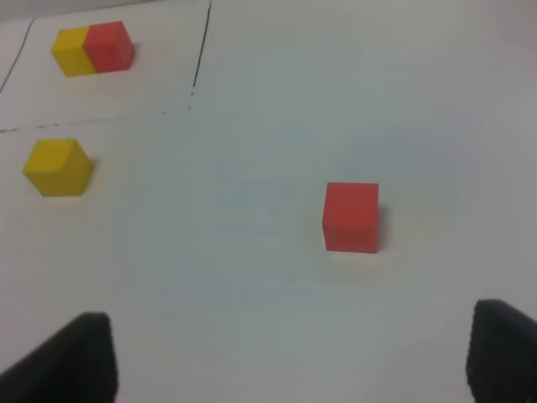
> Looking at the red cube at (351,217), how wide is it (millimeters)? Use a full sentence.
From the image, the width of the red cube at (351,217) is estimated at 40 mm.
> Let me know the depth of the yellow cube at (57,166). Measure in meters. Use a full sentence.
The yellow cube at (57,166) sits 0.467 m from the camera.
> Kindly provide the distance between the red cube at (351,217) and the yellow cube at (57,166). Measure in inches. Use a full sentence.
The straight-line distance between the red cube at (351,217) and the yellow cube at (57,166) is 10.8 in.
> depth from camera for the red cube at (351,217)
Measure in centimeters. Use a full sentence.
The red cube at (351,217) lies at roughly 37.0 cm from the camera.
